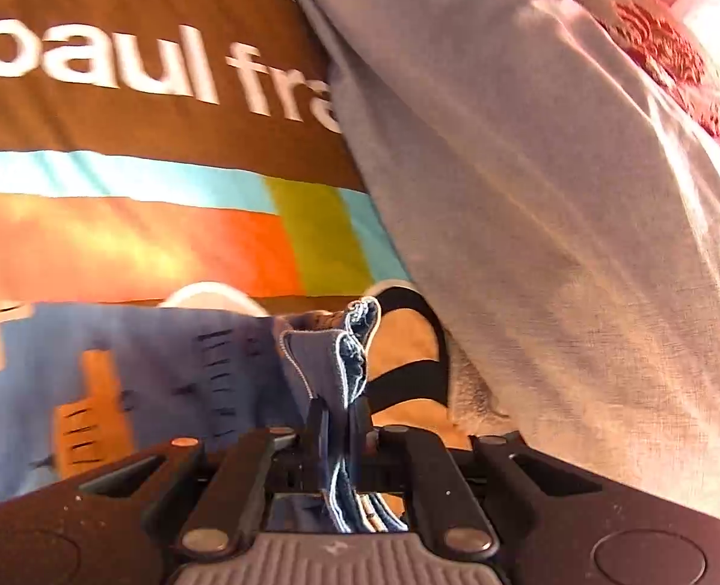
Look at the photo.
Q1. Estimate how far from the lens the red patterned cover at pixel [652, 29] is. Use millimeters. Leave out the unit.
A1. 377

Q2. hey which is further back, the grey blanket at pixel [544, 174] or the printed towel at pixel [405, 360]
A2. printed towel

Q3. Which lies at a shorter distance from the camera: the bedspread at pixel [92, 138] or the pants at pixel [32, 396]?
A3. pants

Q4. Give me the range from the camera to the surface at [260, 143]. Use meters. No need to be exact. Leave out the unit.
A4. 0.29

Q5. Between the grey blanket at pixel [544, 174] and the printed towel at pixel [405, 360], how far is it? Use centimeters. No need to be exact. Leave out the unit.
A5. 17

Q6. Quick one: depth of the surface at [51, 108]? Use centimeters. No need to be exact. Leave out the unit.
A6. 20

